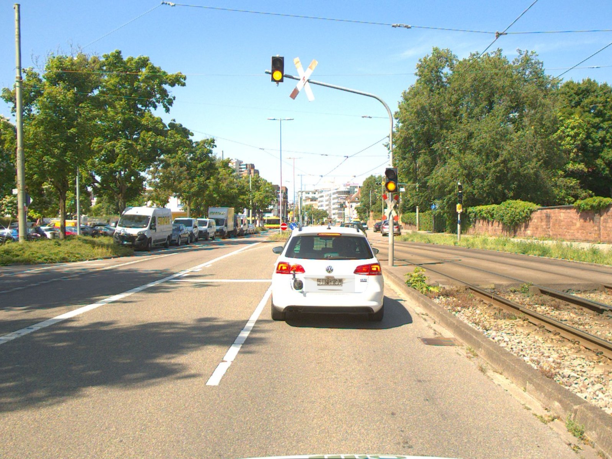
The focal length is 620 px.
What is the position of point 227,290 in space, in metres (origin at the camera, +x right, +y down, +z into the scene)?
(-1.78, 1.32, 14.03)

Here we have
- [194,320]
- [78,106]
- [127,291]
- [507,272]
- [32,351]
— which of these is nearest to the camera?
[32,351]

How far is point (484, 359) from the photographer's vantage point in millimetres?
7186

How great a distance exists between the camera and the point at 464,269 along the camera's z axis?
18.1 meters

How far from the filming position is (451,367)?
6766 millimetres

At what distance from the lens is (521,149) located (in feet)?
182

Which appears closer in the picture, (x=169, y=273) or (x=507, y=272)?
(x=507, y=272)

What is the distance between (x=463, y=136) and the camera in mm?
58392

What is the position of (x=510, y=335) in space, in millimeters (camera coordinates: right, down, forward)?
(2795, 1376, 8358)

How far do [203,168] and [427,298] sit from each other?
2058 inches

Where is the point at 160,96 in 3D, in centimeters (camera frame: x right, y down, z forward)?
(-985, -855, 4205)

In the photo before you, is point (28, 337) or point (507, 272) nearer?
point (28, 337)

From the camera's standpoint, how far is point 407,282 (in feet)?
47.2

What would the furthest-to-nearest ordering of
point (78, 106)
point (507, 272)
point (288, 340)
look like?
point (78, 106), point (507, 272), point (288, 340)

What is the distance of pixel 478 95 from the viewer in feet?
199

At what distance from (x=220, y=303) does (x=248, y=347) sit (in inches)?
168

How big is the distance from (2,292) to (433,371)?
39.6ft

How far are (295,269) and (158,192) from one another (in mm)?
43670

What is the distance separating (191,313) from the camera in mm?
10466

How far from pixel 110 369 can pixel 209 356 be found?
1089 millimetres

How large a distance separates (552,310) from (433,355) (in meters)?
4.67

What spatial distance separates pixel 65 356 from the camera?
7.16 m

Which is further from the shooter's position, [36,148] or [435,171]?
[435,171]
